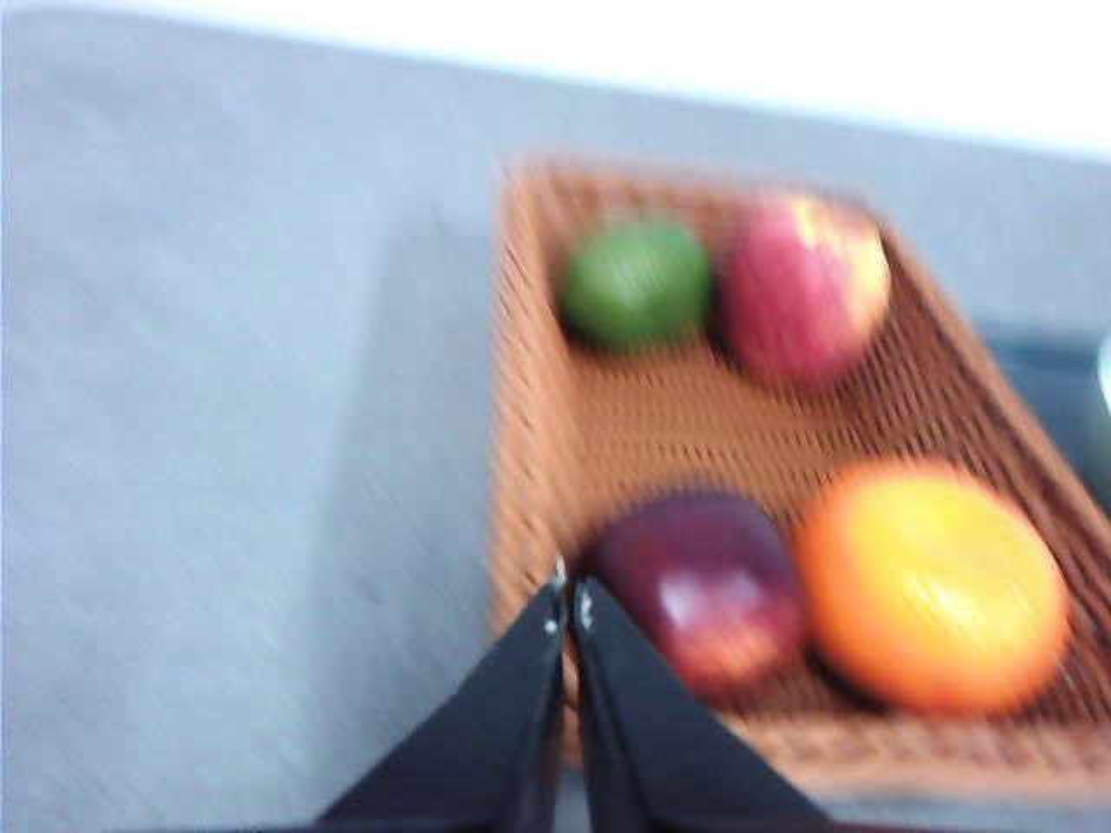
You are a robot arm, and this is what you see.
To grasp the green fruit at pixel (637, 283), what opening width is needed? [metres] Number only.
=> 0.073
The dark red fruit at pixel (703, 589) is how far from the camera? [metres] Number only.
=> 0.204
